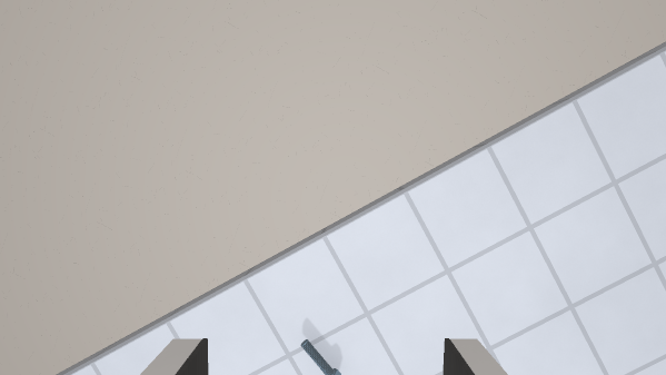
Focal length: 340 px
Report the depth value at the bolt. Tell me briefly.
Depth: 22.0 centimetres.
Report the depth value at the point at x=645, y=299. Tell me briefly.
Depth: 22.1 centimetres.
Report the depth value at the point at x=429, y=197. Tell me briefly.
Depth: 21.8 centimetres.
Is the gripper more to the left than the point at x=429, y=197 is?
Yes
